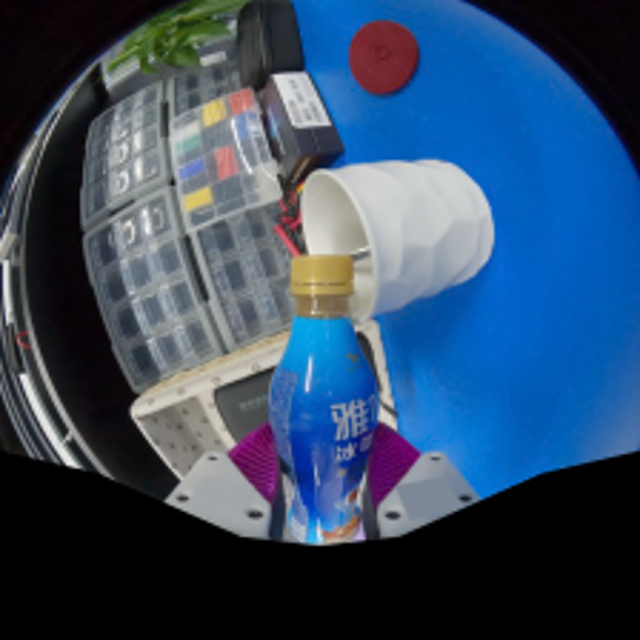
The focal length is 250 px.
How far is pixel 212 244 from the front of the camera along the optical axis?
0.32 metres

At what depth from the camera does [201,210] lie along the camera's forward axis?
0.877ft

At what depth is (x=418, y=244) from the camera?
9.6cm

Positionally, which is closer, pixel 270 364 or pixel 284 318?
pixel 270 364

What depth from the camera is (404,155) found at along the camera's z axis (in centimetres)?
15.6

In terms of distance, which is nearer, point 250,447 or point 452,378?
point 250,447

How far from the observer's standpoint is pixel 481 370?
16.8 cm

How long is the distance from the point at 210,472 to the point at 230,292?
29.1 centimetres

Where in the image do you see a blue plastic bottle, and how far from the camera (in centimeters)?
[324, 401], 9.0 centimeters

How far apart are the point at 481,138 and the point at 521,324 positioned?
116 mm

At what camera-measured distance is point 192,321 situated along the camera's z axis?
12.85 inches

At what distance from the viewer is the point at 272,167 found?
26.3cm

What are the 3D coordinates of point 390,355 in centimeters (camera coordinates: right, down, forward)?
(9.0, 4.9, 31.9)

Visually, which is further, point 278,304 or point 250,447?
point 278,304

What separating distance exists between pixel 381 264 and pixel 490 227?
0.08 metres

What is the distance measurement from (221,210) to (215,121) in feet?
0.46

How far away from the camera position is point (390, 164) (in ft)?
0.35

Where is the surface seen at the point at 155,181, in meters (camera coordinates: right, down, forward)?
(-0.248, -0.205, 0.265)
